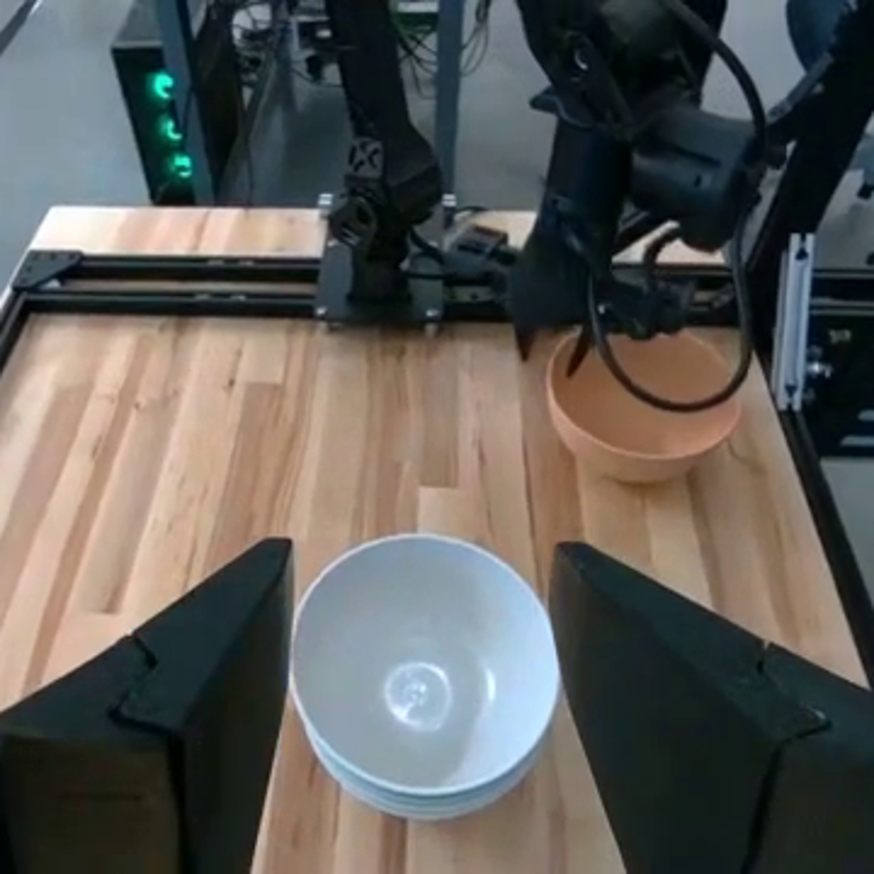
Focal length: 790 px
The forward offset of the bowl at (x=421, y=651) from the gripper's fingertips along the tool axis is 32.4 cm.
